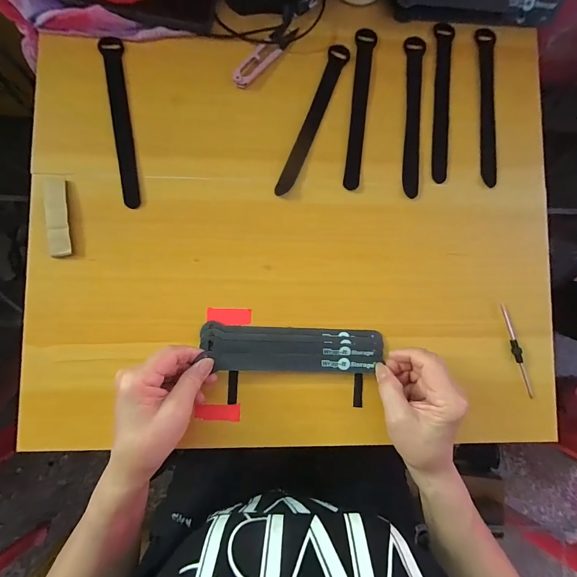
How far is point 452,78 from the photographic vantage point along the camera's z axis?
0.371m

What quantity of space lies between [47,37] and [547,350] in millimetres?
671

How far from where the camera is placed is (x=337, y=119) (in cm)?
36.1

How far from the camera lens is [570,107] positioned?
2.622ft

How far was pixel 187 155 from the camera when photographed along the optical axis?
1.161ft

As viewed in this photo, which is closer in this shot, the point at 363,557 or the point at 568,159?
the point at 363,557

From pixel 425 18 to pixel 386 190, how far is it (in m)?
0.223

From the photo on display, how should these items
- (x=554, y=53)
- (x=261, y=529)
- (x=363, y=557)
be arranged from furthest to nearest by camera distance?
(x=554, y=53) → (x=261, y=529) → (x=363, y=557)

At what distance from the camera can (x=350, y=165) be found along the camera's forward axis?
357 millimetres

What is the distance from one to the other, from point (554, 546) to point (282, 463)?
2.167 feet

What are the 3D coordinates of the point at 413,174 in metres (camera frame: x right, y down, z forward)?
(0.146, -0.133, 0.360)

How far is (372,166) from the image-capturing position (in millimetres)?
360

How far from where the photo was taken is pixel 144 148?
34.6cm

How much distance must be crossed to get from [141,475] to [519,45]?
2.053 feet

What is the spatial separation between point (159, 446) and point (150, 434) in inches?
0.59

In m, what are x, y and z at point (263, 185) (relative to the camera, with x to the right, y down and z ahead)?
(-0.029, -0.117, 0.352)

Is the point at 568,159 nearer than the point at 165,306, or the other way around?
the point at 165,306

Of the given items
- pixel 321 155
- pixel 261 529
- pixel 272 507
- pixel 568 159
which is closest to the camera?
pixel 261 529

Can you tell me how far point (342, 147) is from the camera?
35.5 cm

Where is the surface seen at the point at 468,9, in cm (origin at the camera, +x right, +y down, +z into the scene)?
(21.5, -33.3, 36.9)

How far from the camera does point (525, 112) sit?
37.3 cm

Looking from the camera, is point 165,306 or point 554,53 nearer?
point 165,306

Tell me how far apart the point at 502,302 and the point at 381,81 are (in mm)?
296
